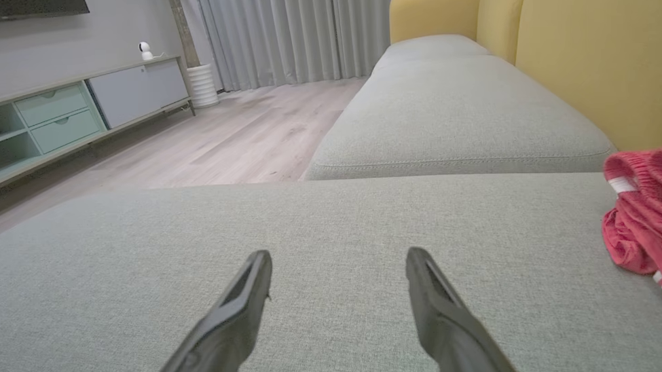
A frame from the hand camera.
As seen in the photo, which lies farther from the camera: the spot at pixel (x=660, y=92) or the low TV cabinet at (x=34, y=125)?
the low TV cabinet at (x=34, y=125)
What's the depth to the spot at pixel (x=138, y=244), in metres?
0.36m
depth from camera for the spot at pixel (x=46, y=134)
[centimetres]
187cm
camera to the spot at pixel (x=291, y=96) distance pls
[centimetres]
320cm
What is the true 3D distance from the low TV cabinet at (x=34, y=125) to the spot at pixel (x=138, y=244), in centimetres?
203cm
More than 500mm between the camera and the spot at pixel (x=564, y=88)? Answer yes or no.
yes
